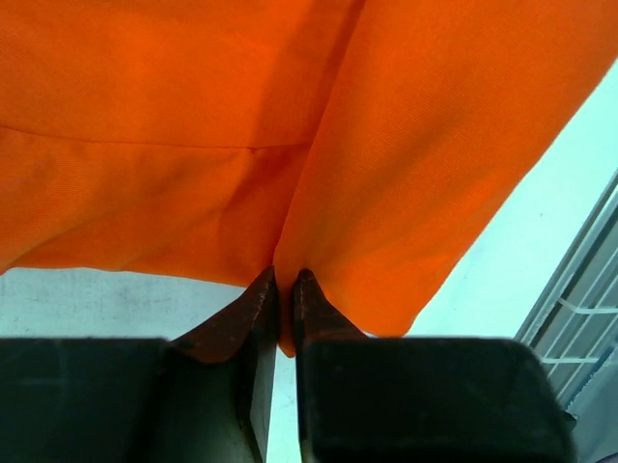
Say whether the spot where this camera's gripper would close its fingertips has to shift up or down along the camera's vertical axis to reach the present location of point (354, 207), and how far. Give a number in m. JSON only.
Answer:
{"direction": "up", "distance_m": 0.026}

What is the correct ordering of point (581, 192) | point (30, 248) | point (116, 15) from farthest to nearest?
1. point (581, 192)
2. point (30, 248)
3. point (116, 15)

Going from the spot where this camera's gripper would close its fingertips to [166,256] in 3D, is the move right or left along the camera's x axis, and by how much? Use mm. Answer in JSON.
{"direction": "left", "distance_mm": 50}

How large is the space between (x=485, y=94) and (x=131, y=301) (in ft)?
0.54

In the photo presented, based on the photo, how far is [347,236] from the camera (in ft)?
0.47

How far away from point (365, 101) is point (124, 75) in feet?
0.26

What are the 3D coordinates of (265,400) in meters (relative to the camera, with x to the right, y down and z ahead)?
(-0.011, 0.050, 0.114)

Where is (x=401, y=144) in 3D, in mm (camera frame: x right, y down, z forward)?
(34, -31, 128)

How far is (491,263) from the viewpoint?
219 millimetres

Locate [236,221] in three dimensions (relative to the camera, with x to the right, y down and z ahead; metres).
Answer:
(-0.027, -0.006, 0.154)

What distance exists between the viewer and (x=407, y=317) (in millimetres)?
178

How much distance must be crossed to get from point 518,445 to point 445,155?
0.12 meters

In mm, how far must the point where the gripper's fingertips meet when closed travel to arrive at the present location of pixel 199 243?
40

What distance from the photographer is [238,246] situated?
158mm

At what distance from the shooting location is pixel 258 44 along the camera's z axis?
12.8cm

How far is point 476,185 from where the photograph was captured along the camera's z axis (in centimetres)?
14.5

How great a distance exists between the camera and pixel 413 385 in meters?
0.03

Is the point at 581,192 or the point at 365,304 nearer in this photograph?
the point at 365,304

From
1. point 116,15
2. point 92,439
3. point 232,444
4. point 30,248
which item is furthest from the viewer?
point 30,248

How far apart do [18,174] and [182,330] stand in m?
0.10

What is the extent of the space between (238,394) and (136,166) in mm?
95

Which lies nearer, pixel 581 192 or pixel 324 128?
pixel 324 128

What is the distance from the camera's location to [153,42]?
0.12 metres

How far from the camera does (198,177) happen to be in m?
0.14

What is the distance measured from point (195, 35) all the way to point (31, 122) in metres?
0.06

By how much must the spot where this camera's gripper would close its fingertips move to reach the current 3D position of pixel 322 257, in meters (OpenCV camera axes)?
(0.013, -0.009, -0.007)
